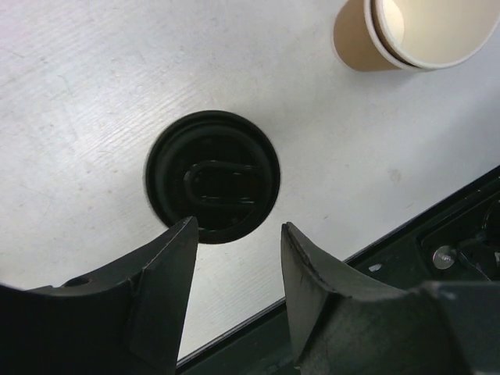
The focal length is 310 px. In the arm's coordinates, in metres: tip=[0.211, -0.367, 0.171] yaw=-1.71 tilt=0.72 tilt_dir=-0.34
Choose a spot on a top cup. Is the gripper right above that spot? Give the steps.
Top cup: at (433, 34)
Where the gripper would land: (229, 205)
Error right in the picture ≈ 0.156 m
Error up in the picture ≈ 0.118 m
Picture right, in the arm's axes = (cos(yaw), sin(yaw)) = (cos(-1.71), sin(-1.71)) = (-0.139, -0.990)
Picture up, in the arm's axes = (-sin(yaw), cos(yaw)) = (0.990, -0.139)
Move = error right × picture right + error up × picture up = 0.156 × (-0.139, -0.990) + 0.118 × (0.990, -0.139) = (0.095, -0.171) m
Goal = tip + move = (0.211, -0.367) + (0.095, -0.171) = (0.306, -0.538) m
Length of the move = √(0.095² + (-0.171)²) = 0.196 m
Lined up (within 0.02 m)? 0.196 ≥ 0.02, so no
